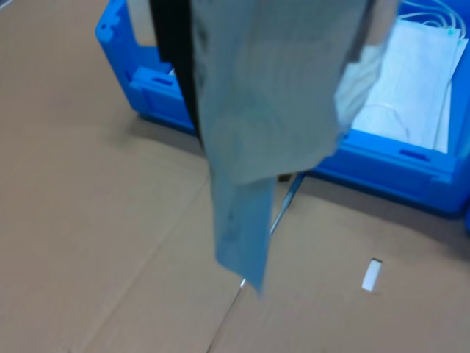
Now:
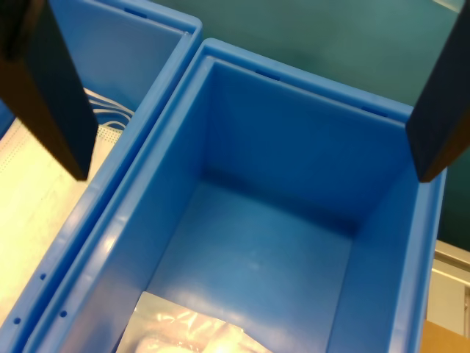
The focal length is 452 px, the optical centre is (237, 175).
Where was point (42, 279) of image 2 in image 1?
out of view
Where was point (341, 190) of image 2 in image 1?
out of view
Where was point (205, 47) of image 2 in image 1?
out of view
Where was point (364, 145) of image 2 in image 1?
out of view
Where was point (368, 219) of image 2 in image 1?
out of view
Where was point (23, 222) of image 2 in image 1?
[392, 90]
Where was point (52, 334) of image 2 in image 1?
out of view
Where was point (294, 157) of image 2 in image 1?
out of view
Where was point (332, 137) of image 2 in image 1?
out of view
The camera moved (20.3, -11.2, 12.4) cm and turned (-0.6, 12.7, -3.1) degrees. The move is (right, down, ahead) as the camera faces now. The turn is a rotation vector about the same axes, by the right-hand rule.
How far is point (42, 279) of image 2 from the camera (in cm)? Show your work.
Same point in image 1: out of view, so can't triangulate
Estimated depth ≈ 20.7 cm
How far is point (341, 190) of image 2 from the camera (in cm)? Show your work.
Same point in image 1: out of view, so can't triangulate
Estimated depth ≈ 34.0 cm
